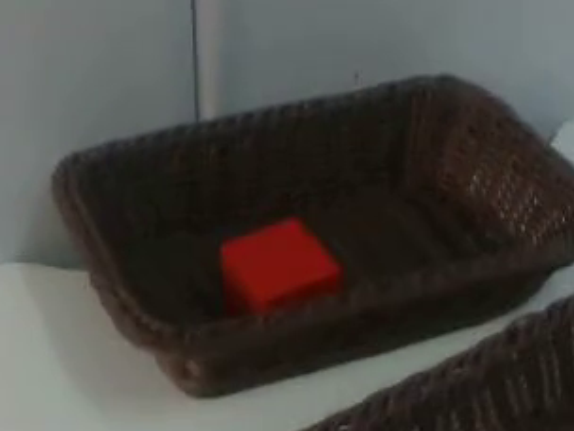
Q: How wide is the red cube near (x=280, y=267), so I know how far to open the claw (cm)?
A: 6.0
Q: Work out how far the red cube near (x=280, y=267) is from the camera's viewpoint. Answer in cm.
A: 62.4
